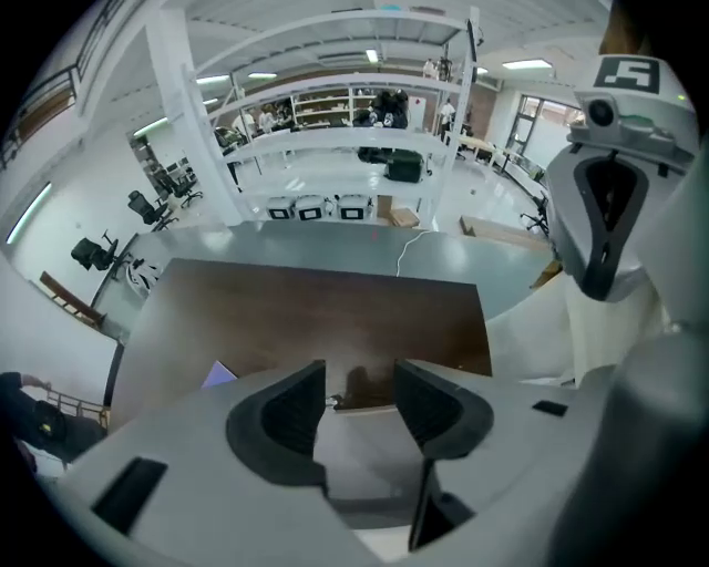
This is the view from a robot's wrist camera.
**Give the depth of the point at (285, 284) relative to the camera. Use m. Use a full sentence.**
The point at (285, 284) lies at roughly 0.29 m from the camera.

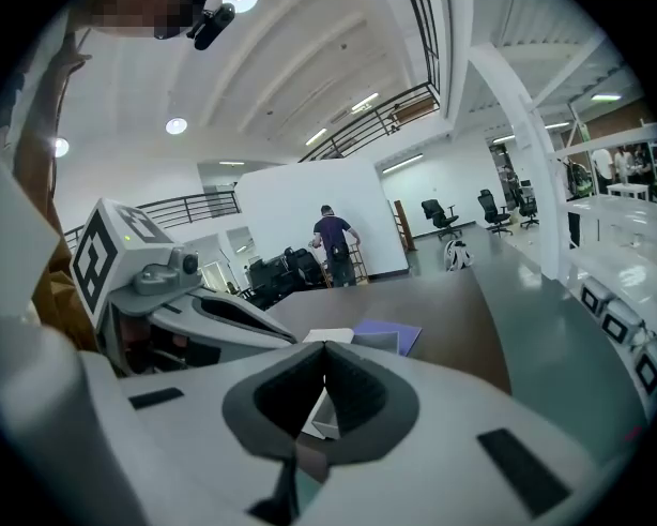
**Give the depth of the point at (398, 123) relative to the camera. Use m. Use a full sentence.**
The point at (398, 123) lies at roughly 3.40 m from the camera.

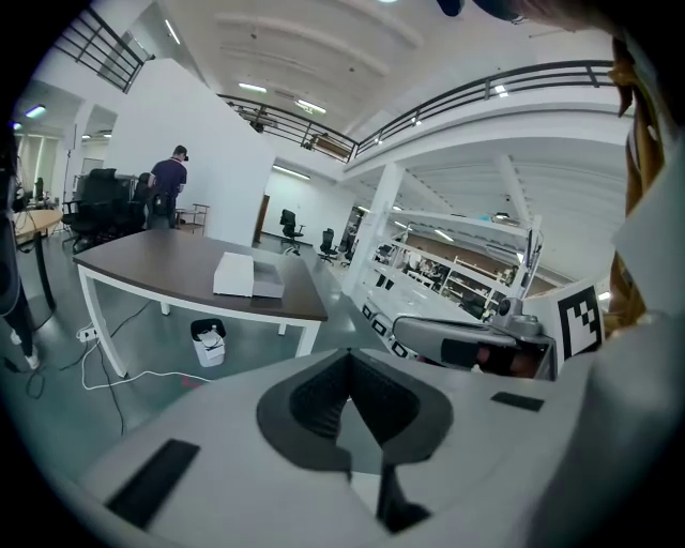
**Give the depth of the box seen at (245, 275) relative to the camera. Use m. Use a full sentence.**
The box seen at (245, 275) lies at roughly 0.56 m from the camera.

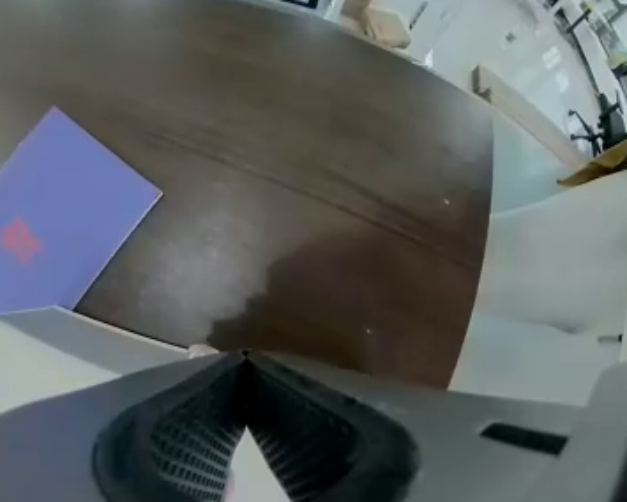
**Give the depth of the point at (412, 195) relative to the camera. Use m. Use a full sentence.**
The point at (412, 195) lies at roughly 0.23 m from the camera.

